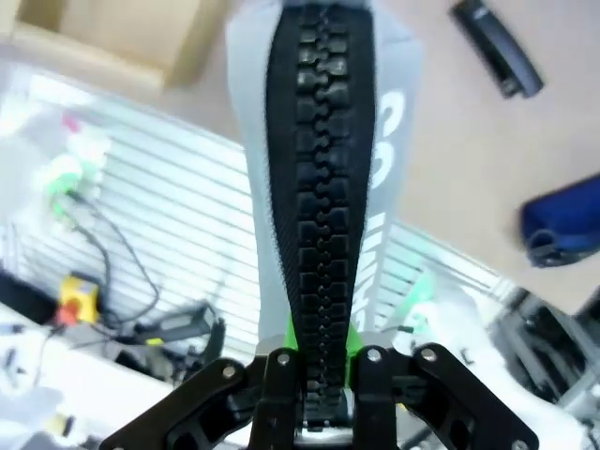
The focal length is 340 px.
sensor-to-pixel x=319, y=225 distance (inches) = 3.4
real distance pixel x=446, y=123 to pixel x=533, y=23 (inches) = 7.1
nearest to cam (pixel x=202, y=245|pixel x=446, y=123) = pixel x=446, y=123
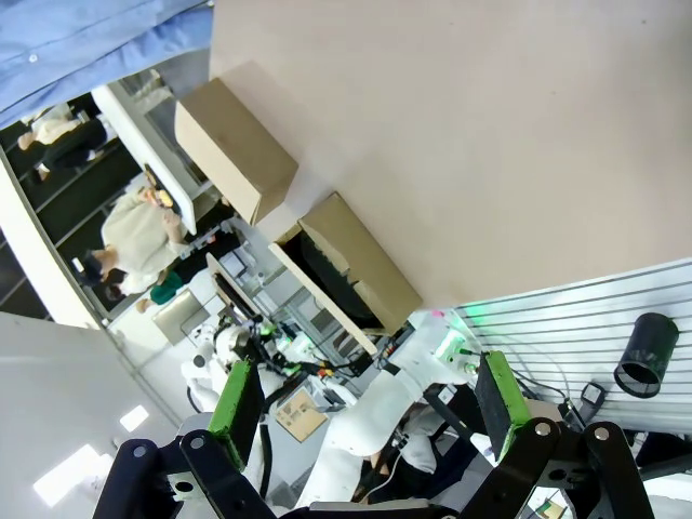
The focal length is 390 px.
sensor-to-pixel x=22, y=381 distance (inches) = 95.0
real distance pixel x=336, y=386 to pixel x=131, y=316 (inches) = 176.2
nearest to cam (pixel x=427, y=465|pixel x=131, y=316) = pixel x=427, y=465
